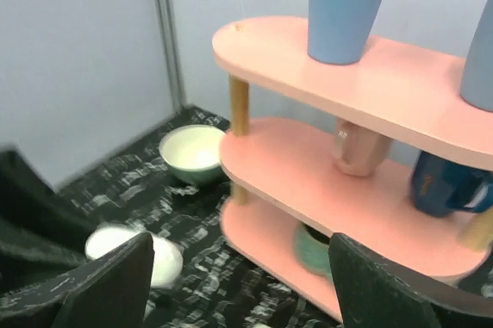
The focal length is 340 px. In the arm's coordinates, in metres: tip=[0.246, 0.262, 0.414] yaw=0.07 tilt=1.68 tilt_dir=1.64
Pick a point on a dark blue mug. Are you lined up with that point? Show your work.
Dark blue mug: at (445, 186)
Going straight down, the gripper lands: below the picture
Offset right in the picture ≈ 0.227 m
Offset up in the picture ≈ 0.187 m
Picture right, in the arm's axes = (cos(yaw), sin(yaw)) = (cos(0.07), sin(0.07)) = (0.998, 0.070)
Picture up, in the arm's axes = (-sin(yaw), cos(yaw)) = (-0.070, 0.998)
Move = offset right · picture right + offset up · picture up = 0.227 · (0.998, 0.070) + 0.187 · (-0.070, 0.998) = (0.213, 0.203) m
Target = tip + move = (0.246, 0.262) + (0.213, 0.203) = (0.459, 0.465) m
Length of the move = √(0.213² + 0.203²) = 0.294 m
Lined up (within 0.02 m)? 0.294 ≥ 0.02, so no
